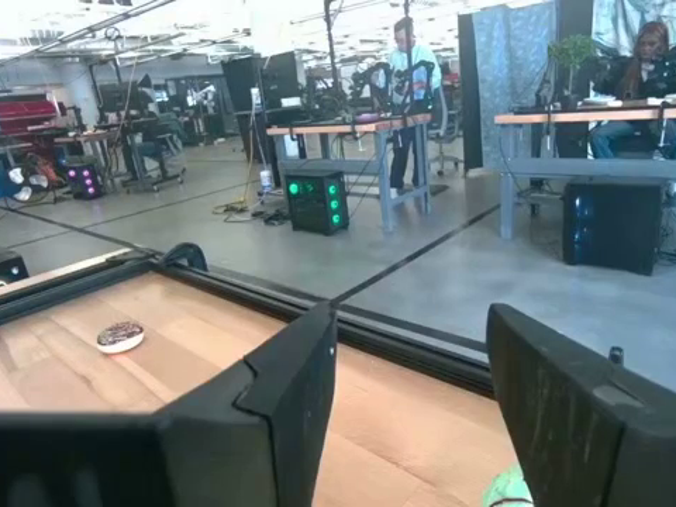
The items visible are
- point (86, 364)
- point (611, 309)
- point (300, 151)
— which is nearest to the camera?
point (86, 364)

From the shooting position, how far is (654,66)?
2.493 m

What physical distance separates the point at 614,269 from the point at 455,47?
2795mm

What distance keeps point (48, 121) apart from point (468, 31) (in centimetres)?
434.2

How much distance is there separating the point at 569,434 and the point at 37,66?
5889 mm

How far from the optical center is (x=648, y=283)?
2329 millimetres

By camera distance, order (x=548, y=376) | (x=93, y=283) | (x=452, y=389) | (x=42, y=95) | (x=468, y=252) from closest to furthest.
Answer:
1. (x=548, y=376)
2. (x=452, y=389)
3. (x=93, y=283)
4. (x=468, y=252)
5. (x=42, y=95)

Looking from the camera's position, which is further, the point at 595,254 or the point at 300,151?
the point at 300,151

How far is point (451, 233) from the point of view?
3504 mm

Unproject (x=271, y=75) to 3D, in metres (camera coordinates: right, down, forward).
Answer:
(-0.544, -1.461, 3.767)

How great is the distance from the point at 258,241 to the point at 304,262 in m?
0.730

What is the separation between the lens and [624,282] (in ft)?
7.812

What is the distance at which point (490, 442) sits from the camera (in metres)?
0.321

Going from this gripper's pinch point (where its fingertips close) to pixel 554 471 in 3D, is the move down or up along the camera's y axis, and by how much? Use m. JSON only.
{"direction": "down", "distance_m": 0.017}

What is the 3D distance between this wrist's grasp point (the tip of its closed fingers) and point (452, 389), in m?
0.303

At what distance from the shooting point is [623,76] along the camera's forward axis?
2616 millimetres

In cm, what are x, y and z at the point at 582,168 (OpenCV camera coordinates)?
(152.1, -53.0, 273.3)

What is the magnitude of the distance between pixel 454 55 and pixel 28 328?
4534 mm

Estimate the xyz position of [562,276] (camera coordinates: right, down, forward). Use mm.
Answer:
(1299, 134, 2553)

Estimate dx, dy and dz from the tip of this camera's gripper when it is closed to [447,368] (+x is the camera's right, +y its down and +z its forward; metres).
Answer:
(0.079, 0.083, 0.289)

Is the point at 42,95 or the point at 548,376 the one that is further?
the point at 42,95

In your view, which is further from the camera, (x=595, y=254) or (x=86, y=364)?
(x=595, y=254)

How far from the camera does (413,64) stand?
3.704 metres

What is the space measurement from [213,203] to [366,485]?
16.116ft

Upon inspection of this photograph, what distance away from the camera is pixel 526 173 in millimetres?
3027

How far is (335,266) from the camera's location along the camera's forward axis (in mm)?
3115

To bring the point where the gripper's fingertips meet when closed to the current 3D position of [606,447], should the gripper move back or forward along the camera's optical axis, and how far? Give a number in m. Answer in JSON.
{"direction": "back", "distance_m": 0.050}
